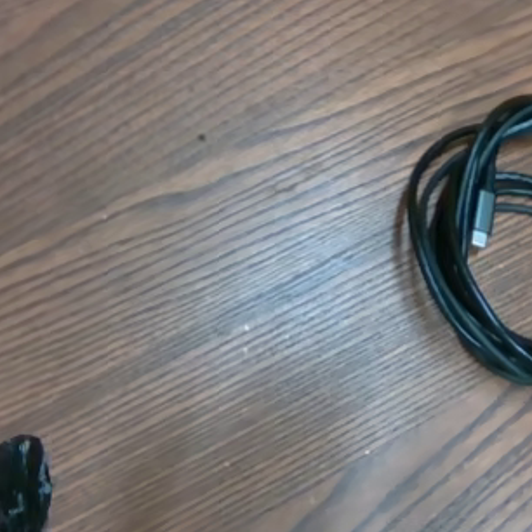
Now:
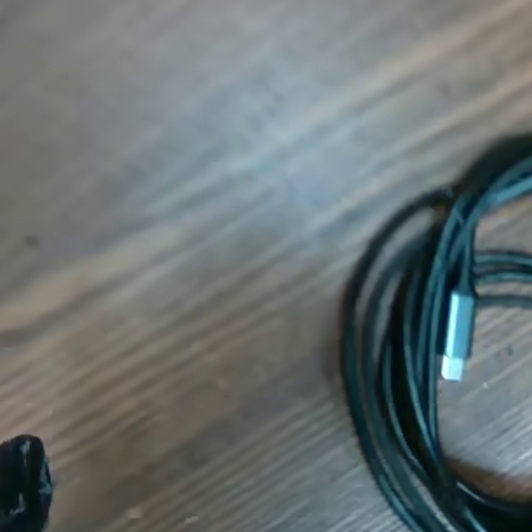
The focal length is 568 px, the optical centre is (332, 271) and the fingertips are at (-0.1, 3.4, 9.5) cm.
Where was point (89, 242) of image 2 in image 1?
[238, 142]
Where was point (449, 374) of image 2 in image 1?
[477, 242]
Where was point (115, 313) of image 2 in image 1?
[249, 189]
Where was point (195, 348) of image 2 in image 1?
[302, 218]
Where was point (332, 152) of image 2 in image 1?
[402, 104]
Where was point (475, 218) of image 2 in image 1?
[495, 141]
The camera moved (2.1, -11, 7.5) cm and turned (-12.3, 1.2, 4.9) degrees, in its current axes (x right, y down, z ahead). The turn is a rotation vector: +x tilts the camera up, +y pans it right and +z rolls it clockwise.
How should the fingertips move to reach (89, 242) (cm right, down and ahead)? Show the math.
In image 1: (238, 142)
Lens distortion: small
With the camera's turn undone = (238, 142) rotated by (12.3, -1.2, -4.9) degrees = (201, 14)
Parallax in y = 14 - 242 = -228 px
Pixels from centre = 14 - 271 = -257 px
Depth = (focal length × move down - pixels from centre × move ahead) / parallax = (568 × (-11) - (-257) × 7.5) / (-228) = (-6248 - (-1927.5)) / (-228) = -4320.5 / (-228) = 18.9 cm
Right of the camera = (x - centre x) × depth / focal length = (89 - 332) × 18.9 / 568 = -8.1 cm
Down from the camera = (y - centre y) × depth / focal length = (242 - 271) × 18.9 / 568 = -1.0 cm
Offset = (right, down, depth) - fingertips = (-8.1, -1.0, 18.9) - (-0.1, 3.4, 9.5) = (-8.0, -4.4, 9.4) cm
Is that point where the fingertips would close? no
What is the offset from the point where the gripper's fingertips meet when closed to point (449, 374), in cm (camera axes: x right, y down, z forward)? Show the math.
In image 1: (477, 242)
Lens distortion: small
With the camera's turn undone = (477, 242) rotated by (12.3, -1.2, -4.9) degrees = (461, 105)
Parallax in y = 105 - 374 = -269 px
Pixels from centre = 105 - 271 = -166 px
Depth = (focal length × move down - pixels from centre × move ahead) / parallax = (568 × (-11) - (-166) × 7.5) / (-269) = (-6248 - (-1245)) / (-269) = -5003 / (-269) = 18.6 cm
Right of the camera = (x - centre x) × depth / focal length = (449 - 332) × 18.6 / 568 = 3.8 cm
Down from the camera = (y - centre y) × depth / focal length = (374 - 271) × 18.6 / 568 = 3.4 cm
Offset = (right, down, depth) - fingertips = (3.8, 3.4, 18.6) - (-0.1, 3.4, 9.5) = (3.9, 0.0, 9.1) cm
Is that point where the fingertips would close? no
